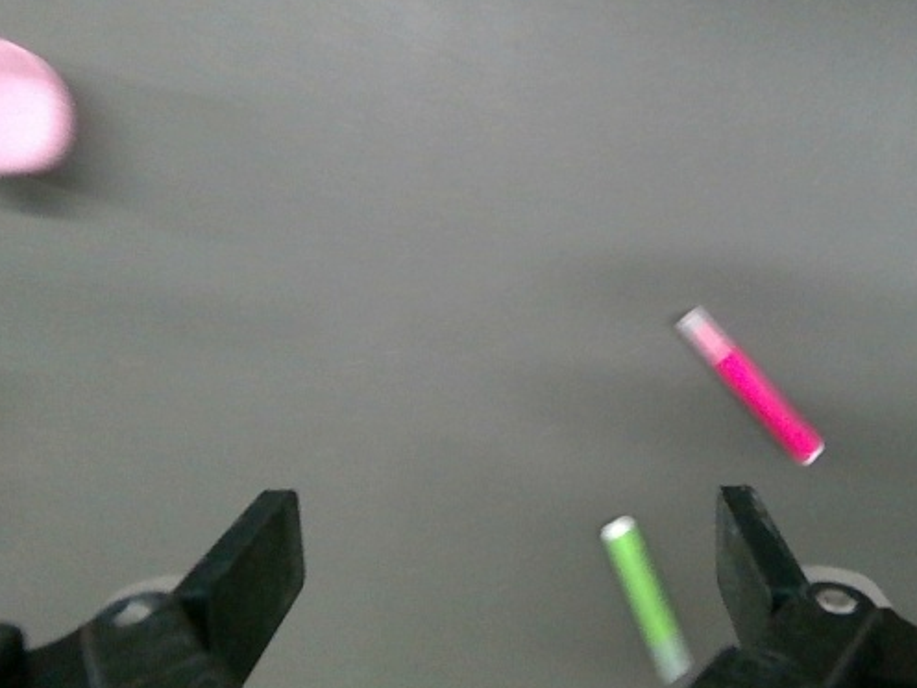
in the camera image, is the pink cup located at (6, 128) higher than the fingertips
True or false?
true
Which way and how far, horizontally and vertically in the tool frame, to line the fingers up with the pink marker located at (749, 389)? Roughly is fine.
right by 14cm, then down by 5cm
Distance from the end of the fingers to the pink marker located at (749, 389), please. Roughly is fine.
33cm
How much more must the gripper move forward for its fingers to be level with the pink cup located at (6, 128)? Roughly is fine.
25cm
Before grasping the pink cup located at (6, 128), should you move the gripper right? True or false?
false
